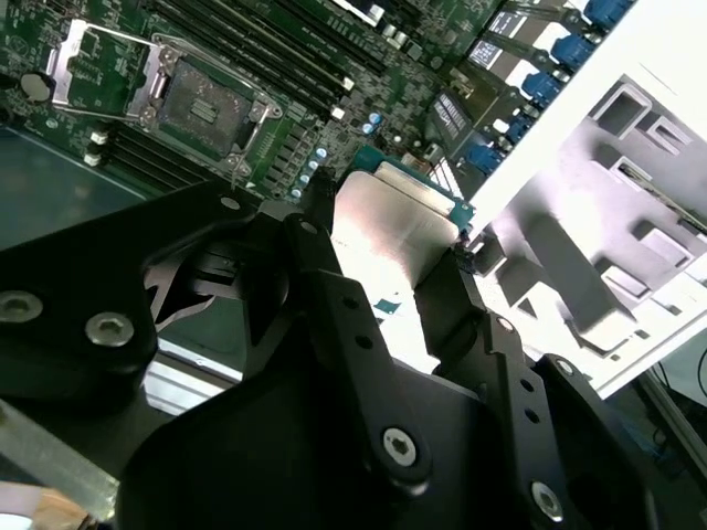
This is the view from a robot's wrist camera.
Tell which is farther away: pixel <558, 66> or pixel <443, 73>. Answer: pixel <443, 73>
How far is pixel <278, 190> from me, looking through this camera? (Unit: mm) Answer: 368 millimetres
Length of the straight line joining pixel <525, 326> and pixel <488, 287>? (Unit: mm) Answer: 72 millimetres
In this image, which is closer: pixel <275, 328> or pixel <510, 230>? Answer: pixel <275, 328>
Tell me the distance between the camera and pixel <488, 287>. (Unit: mm) Answer: 442 millimetres
